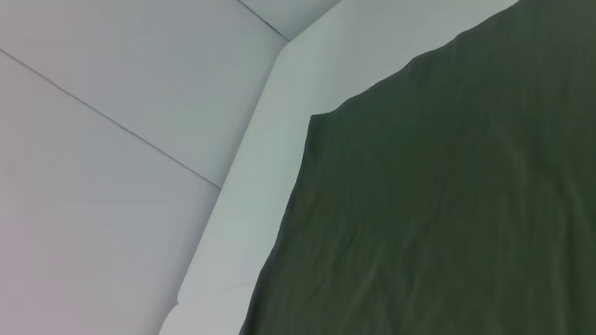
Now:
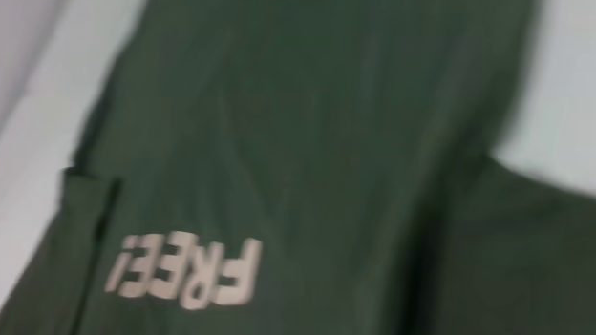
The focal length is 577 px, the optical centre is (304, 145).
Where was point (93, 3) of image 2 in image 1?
[240, 212]
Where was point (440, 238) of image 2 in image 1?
out of view
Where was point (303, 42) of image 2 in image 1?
[472, 261]
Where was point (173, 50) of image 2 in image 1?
[325, 263]
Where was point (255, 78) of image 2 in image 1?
[421, 301]
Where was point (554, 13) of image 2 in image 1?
out of view
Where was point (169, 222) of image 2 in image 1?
out of view
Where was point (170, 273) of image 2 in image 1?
out of view
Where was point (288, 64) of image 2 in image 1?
[459, 286]
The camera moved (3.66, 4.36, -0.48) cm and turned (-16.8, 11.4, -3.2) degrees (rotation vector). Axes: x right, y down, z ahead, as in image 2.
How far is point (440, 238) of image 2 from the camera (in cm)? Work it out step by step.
Match in image 1: out of view, so can't triangulate
Depth ≈ 31.4 cm
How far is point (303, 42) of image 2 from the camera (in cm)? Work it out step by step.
Match in image 1: (472, 261)
Lens distortion: small
With the camera's turn undone = (472, 261) rotated by (16.8, -11.4, 3.2) degrees = (349, 94)
Disparity in y = 94 − 42 = 52 px
Pixels from centre = 94 − 145 = -51 px
Depth = (focal length × move down − pixels from centre × move ahead) ÷ disparity = (577 × 4.36 − (-51) × (-0.48)) ÷ 52 = (2515.72 − 24.48) ÷ 52 = 2491.24 ÷ 52 = 47.9 cm
